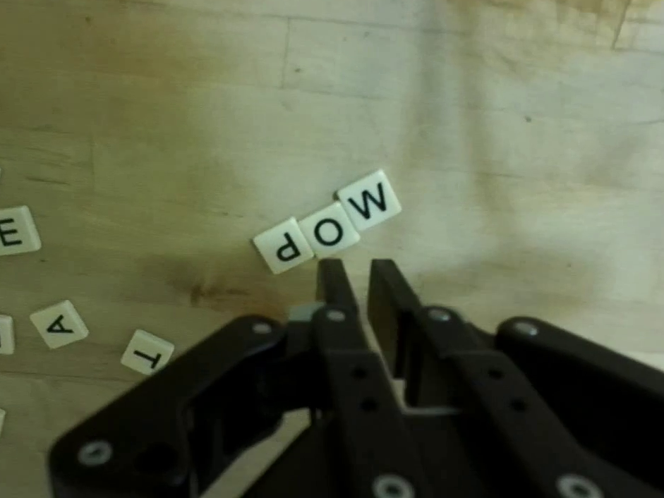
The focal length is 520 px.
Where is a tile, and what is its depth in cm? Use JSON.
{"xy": [58, 324], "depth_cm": 22.7}
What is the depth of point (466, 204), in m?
0.20
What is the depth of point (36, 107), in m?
0.19
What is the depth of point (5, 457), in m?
0.26
